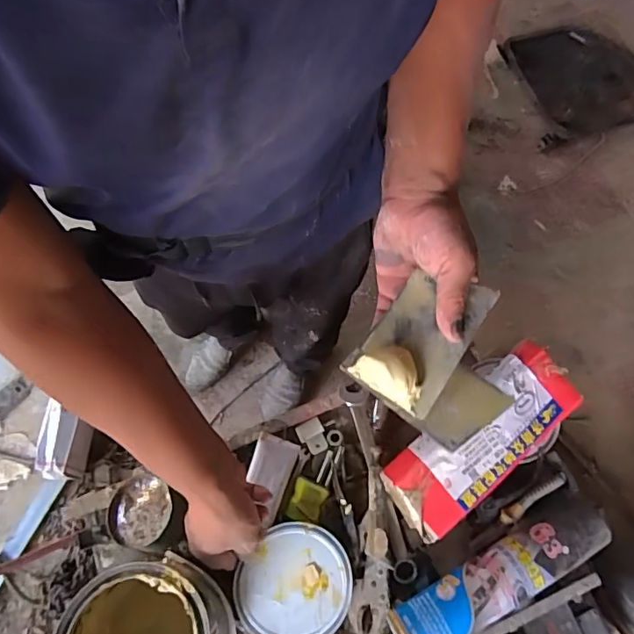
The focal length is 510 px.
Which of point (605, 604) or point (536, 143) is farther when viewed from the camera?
point (536, 143)

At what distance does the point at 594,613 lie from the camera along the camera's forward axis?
1.07 metres

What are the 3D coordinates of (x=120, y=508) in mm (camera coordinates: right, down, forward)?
(-238, 232, 615)

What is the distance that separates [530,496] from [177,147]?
1.917 ft

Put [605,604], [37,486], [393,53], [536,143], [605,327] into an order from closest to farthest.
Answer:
1. [393,53]
2. [605,604]
3. [37,486]
4. [605,327]
5. [536,143]

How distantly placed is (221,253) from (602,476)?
1301 mm

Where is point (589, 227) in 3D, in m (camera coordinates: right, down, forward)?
(0.886, -0.289, 1.642)

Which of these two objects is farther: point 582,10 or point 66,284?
point 582,10

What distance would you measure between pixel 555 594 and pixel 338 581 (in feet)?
0.87

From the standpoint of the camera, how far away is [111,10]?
209 millimetres

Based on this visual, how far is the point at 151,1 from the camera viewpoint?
211 millimetres

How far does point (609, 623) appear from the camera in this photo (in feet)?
3.77

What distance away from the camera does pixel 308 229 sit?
491 mm

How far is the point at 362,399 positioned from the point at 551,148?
141.5 centimetres

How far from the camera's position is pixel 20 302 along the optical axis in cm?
35.4

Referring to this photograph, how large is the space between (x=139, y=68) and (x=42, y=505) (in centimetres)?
134.8

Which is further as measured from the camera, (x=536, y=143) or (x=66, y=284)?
(x=536, y=143)

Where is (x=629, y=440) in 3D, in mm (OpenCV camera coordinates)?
(873, 345, 1414)

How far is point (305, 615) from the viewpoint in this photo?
607 millimetres

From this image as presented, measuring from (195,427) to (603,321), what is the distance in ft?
4.81

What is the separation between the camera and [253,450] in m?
0.68

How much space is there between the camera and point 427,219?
42.7 cm

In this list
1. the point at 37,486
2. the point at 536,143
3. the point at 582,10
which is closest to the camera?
the point at 37,486
